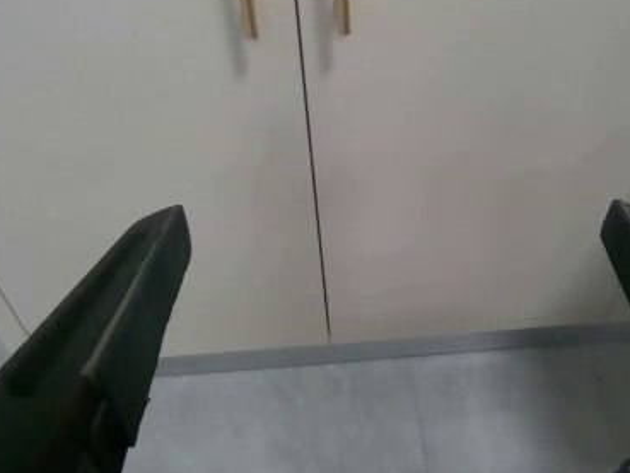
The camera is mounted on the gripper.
What's the depth to the cabinet doors at x=499, y=137 in inches? No need to be exact.
From the lens, the cabinet doors at x=499, y=137 are about 23 inches away.

please estimate depth for the point at x=279, y=449
Report lengths in inches. No need to be exact.
The scene depth at the point at x=279, y=449 is 32 inches.

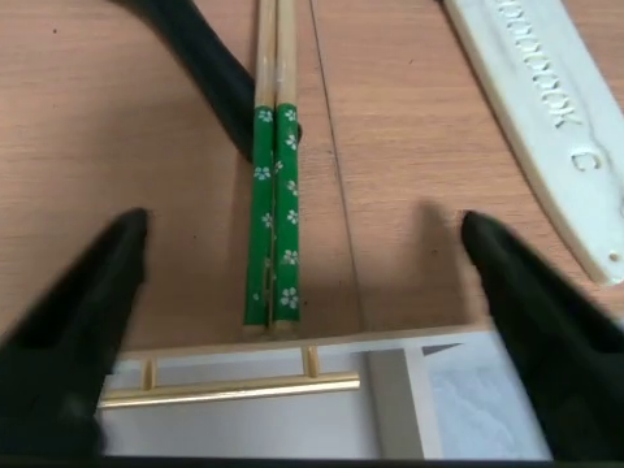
What's the depth to the point at x=446, y=299 in inches? No need to be exact.
From the lens, the point at x=446, y=299 is about 6 inches away.

please estimate depth for the point at x=35, y=368
Report lengths in inches. No need to be exact.
The scene depth at the point at x=35, y=368 is 3 inches.

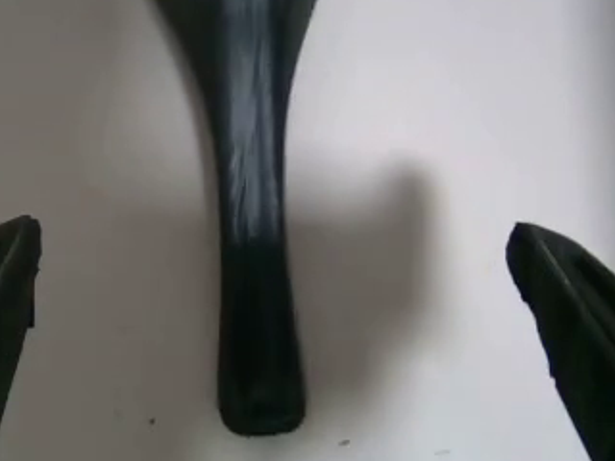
What's the depth to the black spoon at x=245, y=198 in inches? No need to be exact.
From the lens, the black spoon at x=245, y=198 is about 6 inches away.

please estimate depth for the point at x=302, y=70
Report lengths in inches. No need to be exact.
The scene depth at the point at x=302, y=70 is 7 inches.

